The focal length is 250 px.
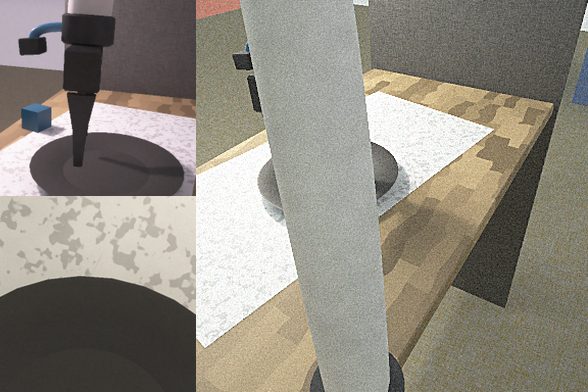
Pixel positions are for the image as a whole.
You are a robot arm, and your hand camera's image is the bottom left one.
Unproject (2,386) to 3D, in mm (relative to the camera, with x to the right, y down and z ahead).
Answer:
(-69, 67, 176)

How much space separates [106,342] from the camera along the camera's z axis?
173 mm

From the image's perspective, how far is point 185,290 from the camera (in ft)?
0.582

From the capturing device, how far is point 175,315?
0.162 metres

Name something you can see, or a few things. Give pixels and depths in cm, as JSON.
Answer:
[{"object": "plate", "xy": [88, 378], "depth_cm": 17.7}]

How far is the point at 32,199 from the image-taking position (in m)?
0.175

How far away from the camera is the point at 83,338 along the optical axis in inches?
6.81

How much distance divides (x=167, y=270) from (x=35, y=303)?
93 mm

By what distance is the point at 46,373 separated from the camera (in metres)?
0.177

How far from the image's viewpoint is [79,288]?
0.161m

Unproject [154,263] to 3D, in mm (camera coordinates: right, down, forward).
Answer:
(39, -21, 177)

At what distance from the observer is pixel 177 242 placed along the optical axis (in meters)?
0.176
